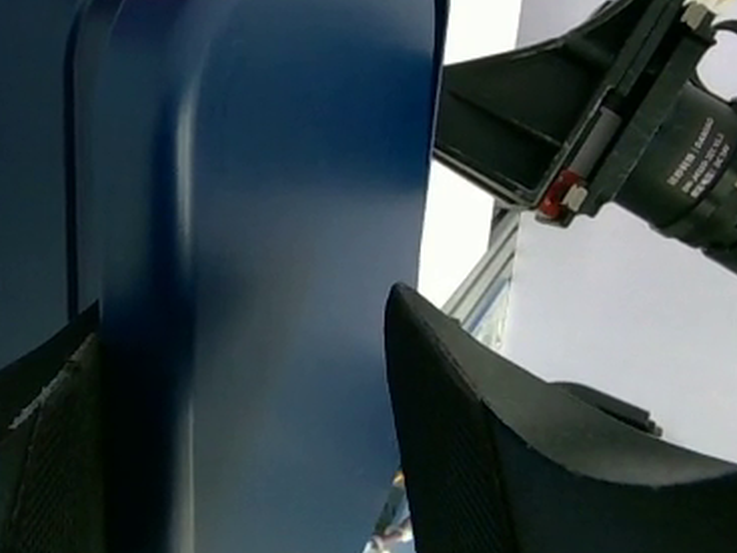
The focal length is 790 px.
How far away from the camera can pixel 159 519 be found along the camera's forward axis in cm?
12.3

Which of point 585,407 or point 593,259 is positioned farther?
point 593,259

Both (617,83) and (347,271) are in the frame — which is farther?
(617,83)

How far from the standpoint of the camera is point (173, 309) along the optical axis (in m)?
0.114

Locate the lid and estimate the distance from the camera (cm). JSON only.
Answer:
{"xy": [257, 221], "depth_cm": 13.4}

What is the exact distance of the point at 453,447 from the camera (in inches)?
3.76

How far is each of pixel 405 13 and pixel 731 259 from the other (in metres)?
0.196

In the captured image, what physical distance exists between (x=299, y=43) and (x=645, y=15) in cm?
19.8

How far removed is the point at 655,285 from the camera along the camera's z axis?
79.2 cm

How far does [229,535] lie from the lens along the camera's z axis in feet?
0.483

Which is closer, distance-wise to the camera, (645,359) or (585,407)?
(585,407)

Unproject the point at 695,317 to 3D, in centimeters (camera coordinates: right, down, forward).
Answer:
(30.8, 3.7, 78.9)

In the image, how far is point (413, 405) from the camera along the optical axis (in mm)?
118

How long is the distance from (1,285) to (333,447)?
3.86 inches

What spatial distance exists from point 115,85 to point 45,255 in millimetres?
40

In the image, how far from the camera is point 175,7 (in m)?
0.107

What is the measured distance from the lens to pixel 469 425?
90 mm

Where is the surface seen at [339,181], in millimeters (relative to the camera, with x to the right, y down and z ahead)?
(-7, -21, 175)
